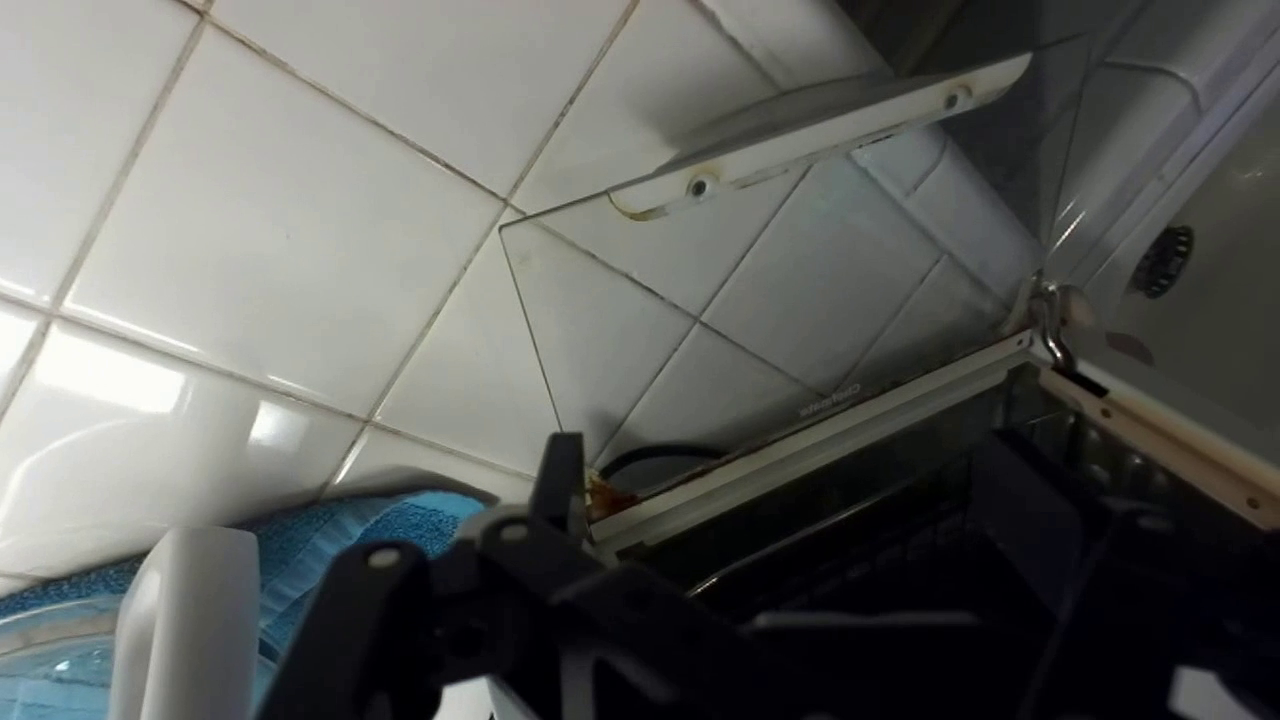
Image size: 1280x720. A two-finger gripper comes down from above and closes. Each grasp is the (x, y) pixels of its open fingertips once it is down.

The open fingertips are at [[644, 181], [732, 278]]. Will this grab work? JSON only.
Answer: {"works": false, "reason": "finger_hits_object"}

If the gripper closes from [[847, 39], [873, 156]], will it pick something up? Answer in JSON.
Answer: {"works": true}

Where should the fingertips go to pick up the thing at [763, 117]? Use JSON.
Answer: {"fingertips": [[797, 187], [799, 49]]}

